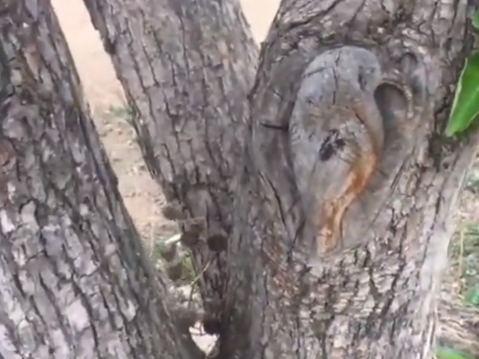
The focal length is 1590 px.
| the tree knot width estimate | 0.067 metres |
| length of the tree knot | 0.141 metres |
